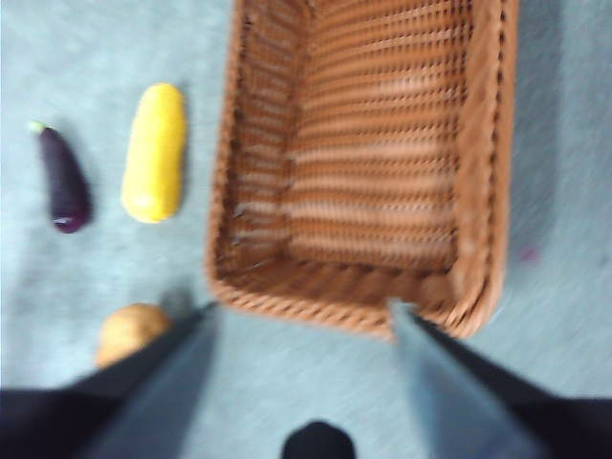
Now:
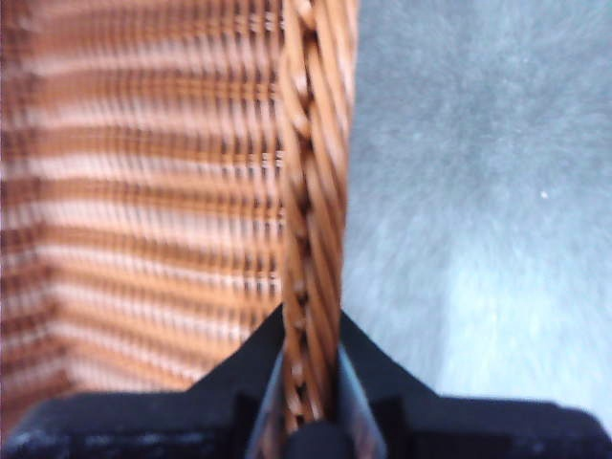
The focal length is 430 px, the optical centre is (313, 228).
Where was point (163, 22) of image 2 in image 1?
[383, 19]
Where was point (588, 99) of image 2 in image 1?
out of view
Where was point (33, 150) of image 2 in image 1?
[295, 98]
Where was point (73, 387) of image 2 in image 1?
[293, 239]
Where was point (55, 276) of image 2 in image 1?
[294, 169]
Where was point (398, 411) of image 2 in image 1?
on the gripper
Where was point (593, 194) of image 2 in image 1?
out of view
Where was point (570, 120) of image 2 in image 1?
out of view
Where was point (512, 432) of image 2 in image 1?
on the gripper
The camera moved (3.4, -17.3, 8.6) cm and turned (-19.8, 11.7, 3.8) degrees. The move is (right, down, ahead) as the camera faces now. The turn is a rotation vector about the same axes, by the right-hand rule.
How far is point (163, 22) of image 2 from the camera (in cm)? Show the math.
Match in image 1: (383, 19)
Lens distortion: small
With the camera's turn undone = (383, 19) rotated by (19.8, -11.7, -3.8) degrees = (277, -212)
Disparity in y = -212 - 22 = -234 px
Pixels from centre = -212 - 228 = -440 px
Depth = (focal length · move down - pixels from centre · move ahead) / disparity = (430 · (-17.3) - (-440) · 8.6) / (-234) = (-7439 - (-3784)) / (-234) = -3655 / (-234) = 15.6 cm
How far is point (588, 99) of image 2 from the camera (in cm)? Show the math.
Match in image 1: out of view, so can't triangulate
Depth ≈ 13.5 cm
